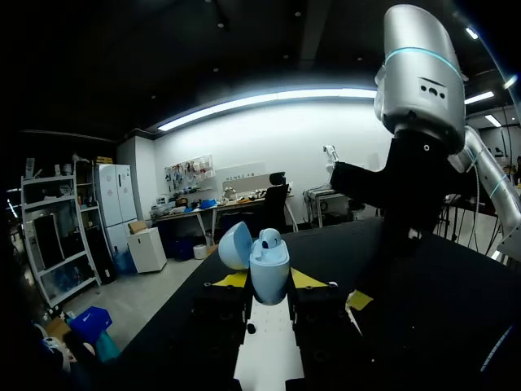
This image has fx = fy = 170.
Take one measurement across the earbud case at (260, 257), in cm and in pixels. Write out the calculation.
True span ≈ 4.9 cm
Endpoints: (232, 227), (286, 285)
Span in the image = sqrt((286 - 232)^2 + (285 - 227)^2) = 79 px
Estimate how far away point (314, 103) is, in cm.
289.6
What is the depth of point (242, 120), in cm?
301.8
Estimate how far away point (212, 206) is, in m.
2.683
